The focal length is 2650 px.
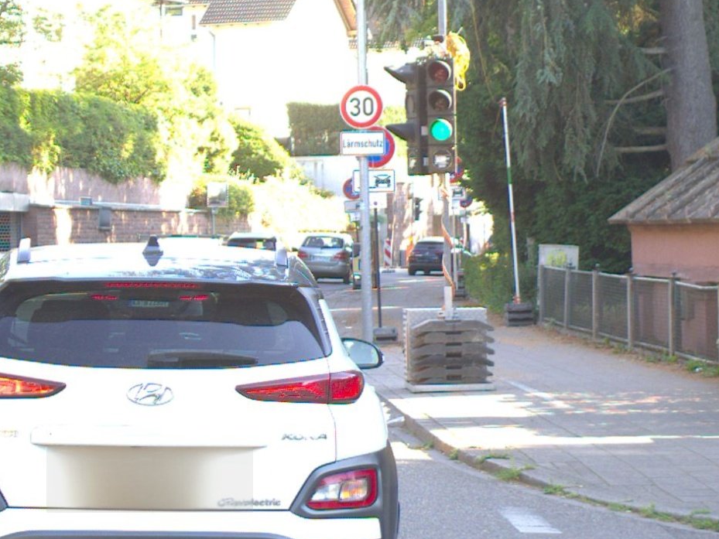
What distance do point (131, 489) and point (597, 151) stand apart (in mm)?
30971

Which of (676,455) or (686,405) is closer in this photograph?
(676,455)

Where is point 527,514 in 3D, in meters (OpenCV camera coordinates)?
(1.00, 1.46, 15.86)

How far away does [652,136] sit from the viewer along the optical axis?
41.6m

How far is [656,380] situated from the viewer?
86.2 feet

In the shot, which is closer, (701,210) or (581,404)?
(581,404)

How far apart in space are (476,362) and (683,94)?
19.4 meters

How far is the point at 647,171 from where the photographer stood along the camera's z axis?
43.2 meters

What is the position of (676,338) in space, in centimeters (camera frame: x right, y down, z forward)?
(368, 79, 3103)

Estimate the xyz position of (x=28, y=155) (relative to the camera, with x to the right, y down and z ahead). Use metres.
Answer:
(-9.82, -3.38, 78.34)

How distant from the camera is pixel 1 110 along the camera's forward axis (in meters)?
76.1

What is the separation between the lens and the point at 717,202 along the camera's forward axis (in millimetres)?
33699

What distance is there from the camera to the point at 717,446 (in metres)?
19.3

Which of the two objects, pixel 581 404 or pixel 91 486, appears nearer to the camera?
pixel 91 486

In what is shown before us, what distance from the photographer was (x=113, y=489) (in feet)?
28.5

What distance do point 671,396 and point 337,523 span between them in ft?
50.4

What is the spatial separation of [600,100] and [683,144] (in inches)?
87.1

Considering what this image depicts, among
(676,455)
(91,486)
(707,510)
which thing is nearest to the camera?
(91,486)

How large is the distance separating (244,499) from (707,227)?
26.4m

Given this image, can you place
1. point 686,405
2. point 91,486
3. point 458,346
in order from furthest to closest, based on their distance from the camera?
point 458,346, point 686,405, point 91,486

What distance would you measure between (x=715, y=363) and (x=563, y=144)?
13216 millimetres

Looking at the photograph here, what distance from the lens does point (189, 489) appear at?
8743 millimetres

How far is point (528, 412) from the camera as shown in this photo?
2275 centimetres
